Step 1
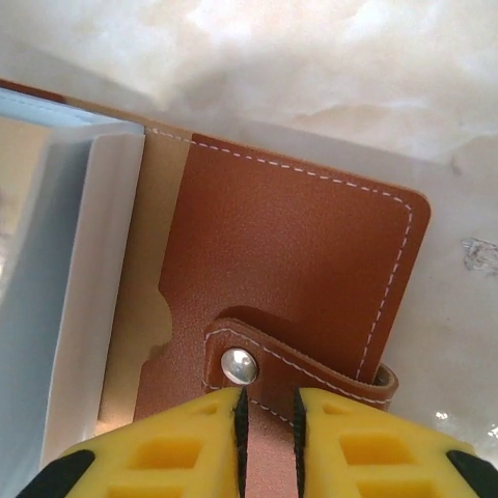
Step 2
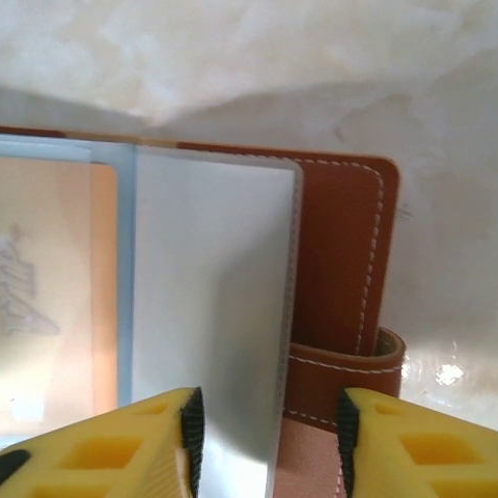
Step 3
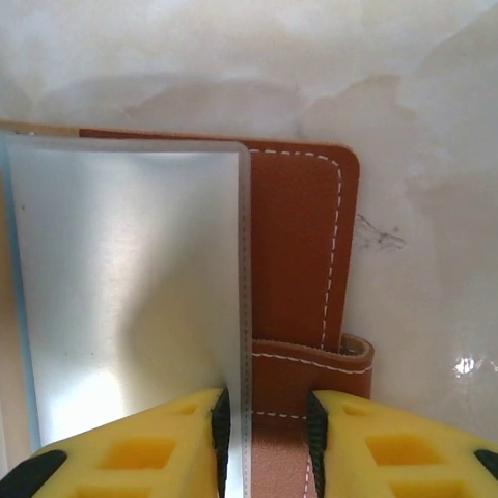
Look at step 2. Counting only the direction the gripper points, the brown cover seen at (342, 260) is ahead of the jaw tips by 1.4 cm.
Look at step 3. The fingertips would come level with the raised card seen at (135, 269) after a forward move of 0.7 cm.
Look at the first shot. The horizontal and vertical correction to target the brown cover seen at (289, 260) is 0.4 cm right and 3.0 cm up.
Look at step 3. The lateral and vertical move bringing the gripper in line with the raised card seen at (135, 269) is 2.9 cm left and 3.2 cm up.
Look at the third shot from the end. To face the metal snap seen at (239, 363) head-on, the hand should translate 0.8 cm left and 0.8 cm up.
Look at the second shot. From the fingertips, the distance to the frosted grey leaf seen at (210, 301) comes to 2.8 cm.
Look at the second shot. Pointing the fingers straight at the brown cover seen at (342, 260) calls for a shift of 1.6 cm right and 3.0 cm up.
